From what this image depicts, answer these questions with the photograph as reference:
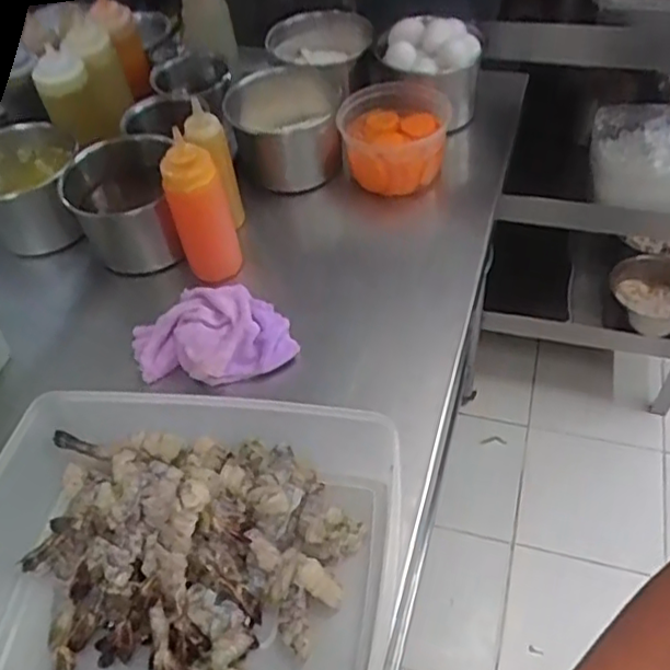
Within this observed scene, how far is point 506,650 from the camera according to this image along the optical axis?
1.286 m

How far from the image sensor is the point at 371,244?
0.866 meters

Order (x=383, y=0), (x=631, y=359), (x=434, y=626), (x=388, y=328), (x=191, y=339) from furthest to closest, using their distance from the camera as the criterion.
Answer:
(x=631, y=359) > (x=434, y=626) > (x=383, y=0) > (x=388, y=328) > (x=191, y=339)

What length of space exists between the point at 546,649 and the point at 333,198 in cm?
94.4

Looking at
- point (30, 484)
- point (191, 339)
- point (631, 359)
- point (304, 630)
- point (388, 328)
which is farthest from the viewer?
point (631, 359)

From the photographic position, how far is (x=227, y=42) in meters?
1.019

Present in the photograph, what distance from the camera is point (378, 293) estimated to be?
0.850 metres

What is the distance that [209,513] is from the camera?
548mm

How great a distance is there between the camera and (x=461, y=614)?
134.6 cm

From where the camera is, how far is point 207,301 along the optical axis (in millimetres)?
724

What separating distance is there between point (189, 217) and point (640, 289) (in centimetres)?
111.0

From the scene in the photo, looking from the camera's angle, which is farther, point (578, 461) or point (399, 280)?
point (578, 461)

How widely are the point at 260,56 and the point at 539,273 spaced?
0.701m

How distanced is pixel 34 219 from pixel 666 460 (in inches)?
53.68

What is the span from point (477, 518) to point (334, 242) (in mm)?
886

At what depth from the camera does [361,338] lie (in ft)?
2.720

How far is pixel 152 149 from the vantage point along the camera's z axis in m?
0.800

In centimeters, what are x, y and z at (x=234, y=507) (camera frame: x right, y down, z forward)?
(-8.4, 14.5, 57.5)

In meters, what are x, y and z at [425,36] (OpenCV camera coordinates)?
(0.123, -0.405, 0.931)

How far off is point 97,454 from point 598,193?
1.005 meters

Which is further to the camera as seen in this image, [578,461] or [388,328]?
[578,461]

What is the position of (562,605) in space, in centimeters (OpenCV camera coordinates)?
(43.7, 52.1, 131.8)
